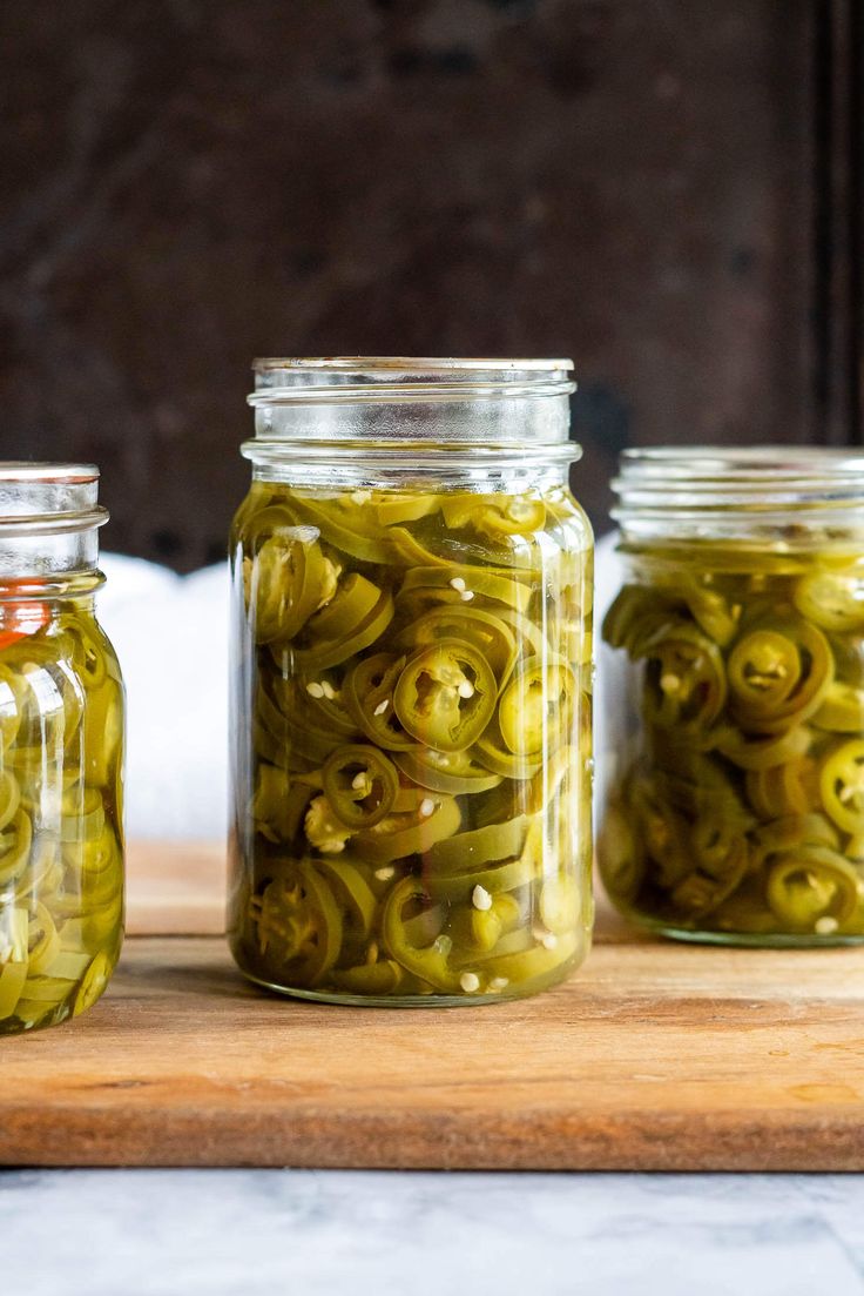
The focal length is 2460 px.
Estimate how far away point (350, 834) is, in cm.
65.5
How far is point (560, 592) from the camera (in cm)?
67.5
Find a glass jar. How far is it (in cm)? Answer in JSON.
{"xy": [410, 684], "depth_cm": 64.9}
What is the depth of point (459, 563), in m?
0.655
